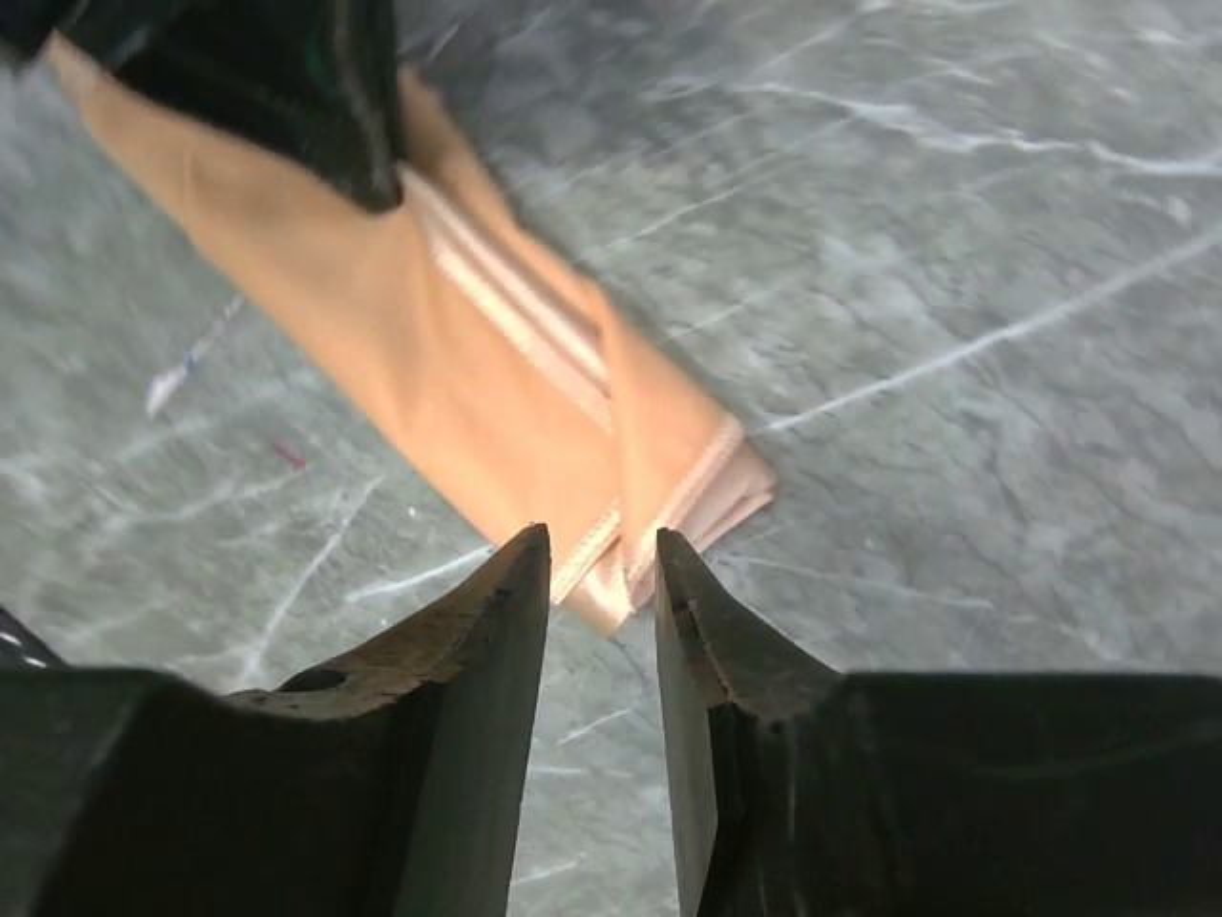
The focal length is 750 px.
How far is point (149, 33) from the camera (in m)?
0.16
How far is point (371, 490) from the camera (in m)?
0.26
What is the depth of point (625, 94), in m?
0.23
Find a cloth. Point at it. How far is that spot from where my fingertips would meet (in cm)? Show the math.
Where the fingertips would meet: pixel (598, 547), depth ≈ 14.9 cm
Cloth: pixel (489, 358), depth ≈ 23.3 cm
Ahead = object depth − fingertip depth = 23.3 − 14.9 = 8.4 cm
Right of the fingertips ≈ -3.7 cm
Down from the fingertips ≈ -4.8 cm
Distance = √(ahead² + right² + down²) = √(8.4² + (-3.7)² + (-4.8)²) = 10.4 cm
